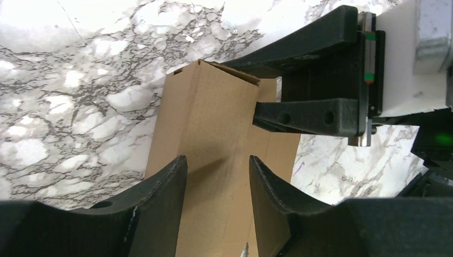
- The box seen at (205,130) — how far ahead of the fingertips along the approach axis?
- 18 millimetres forward.
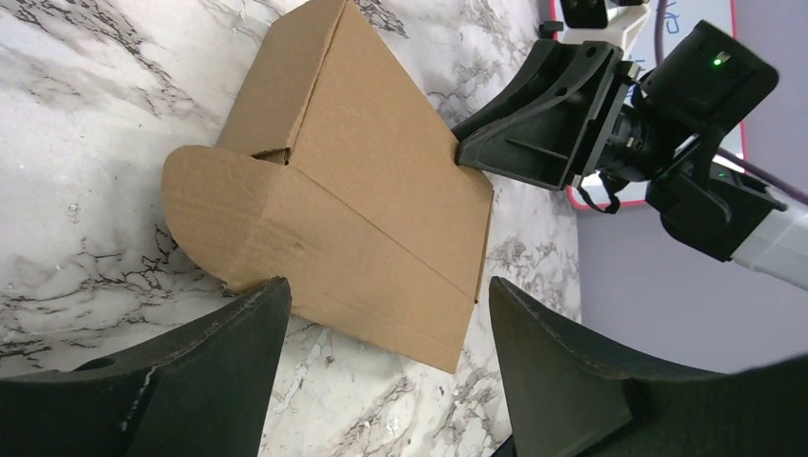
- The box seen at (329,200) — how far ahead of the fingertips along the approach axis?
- 39 millimetres forward.
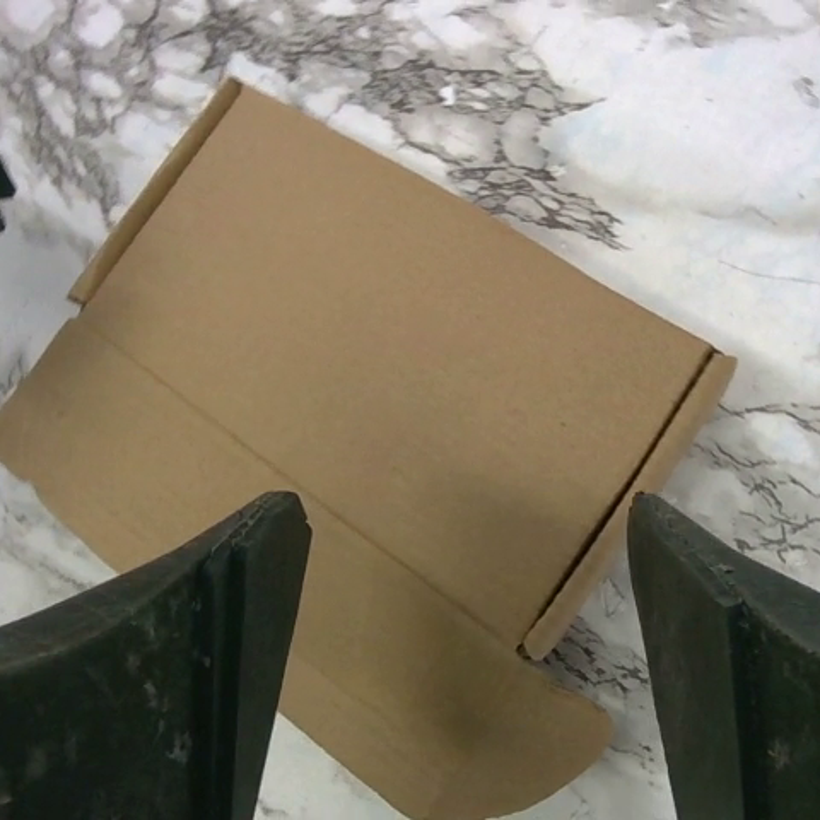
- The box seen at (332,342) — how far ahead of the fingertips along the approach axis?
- 70 millimetres forward.
